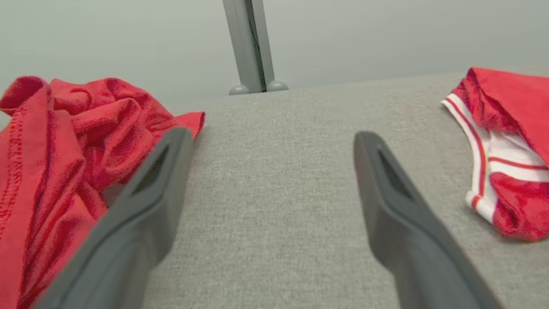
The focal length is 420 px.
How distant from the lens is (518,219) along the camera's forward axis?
221 mm

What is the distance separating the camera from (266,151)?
32.5 centimetres

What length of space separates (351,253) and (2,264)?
0.546 ft

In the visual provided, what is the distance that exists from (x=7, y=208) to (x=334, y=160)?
20.2 centimetres

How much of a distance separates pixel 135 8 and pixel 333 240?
1.932 feet

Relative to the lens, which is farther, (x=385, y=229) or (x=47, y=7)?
(x=47, y=7)

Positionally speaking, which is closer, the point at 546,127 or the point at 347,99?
the point at 546,127

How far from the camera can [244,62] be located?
71.5 centimetres

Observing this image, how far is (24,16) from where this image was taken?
69.8 cm

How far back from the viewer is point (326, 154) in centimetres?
31.1

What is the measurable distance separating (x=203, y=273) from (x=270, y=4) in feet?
1.705

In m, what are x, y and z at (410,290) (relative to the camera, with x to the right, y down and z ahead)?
(0.024, 0.024, 0.075)

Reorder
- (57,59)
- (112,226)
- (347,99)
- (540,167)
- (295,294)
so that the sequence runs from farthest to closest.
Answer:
(57,59)
(347,99)
(540,167)
(295,294)
(112,226)

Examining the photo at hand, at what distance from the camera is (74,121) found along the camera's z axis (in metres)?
0.217

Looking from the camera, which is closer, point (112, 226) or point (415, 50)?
point (112, 226)

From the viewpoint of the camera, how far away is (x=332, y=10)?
0.643 m

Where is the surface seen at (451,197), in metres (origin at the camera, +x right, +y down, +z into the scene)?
(0.110, 0.026, 0.257)

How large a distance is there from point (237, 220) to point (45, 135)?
12.0 centimetres

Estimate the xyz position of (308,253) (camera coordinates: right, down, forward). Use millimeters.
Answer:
(19, 54, 235)

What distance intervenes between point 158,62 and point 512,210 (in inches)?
24.98

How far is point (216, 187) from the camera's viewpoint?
0.965 ft

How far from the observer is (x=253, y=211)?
0.880 feet

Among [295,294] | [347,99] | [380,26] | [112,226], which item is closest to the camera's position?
[112,226]
